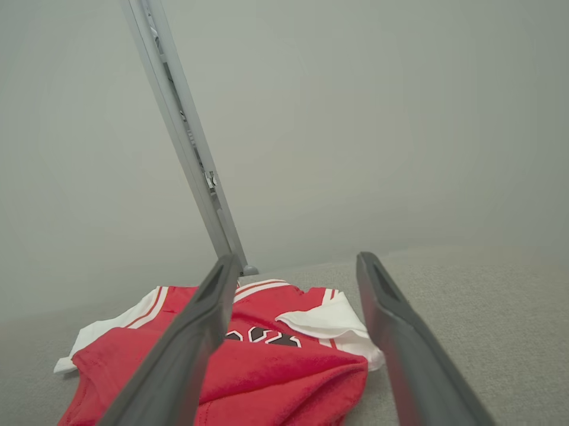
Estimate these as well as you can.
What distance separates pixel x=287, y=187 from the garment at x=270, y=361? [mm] 499 millimetres
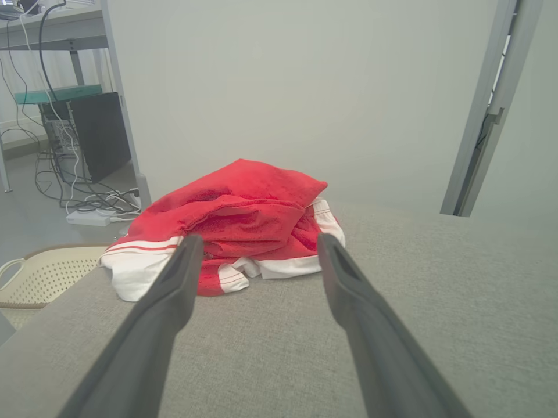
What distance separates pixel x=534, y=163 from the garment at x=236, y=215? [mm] 720 millimetres
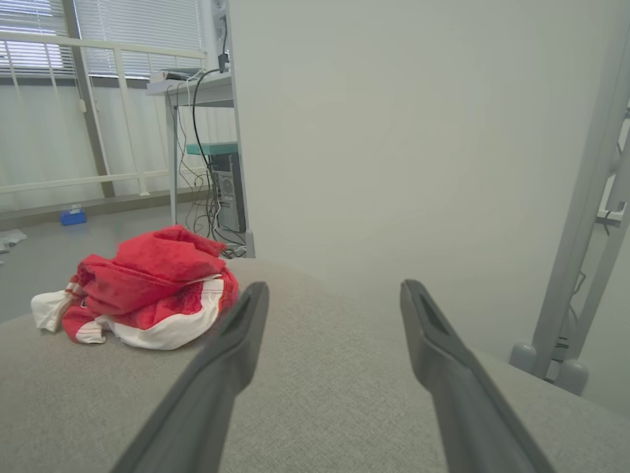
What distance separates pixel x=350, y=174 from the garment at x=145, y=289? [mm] 534 millimetres
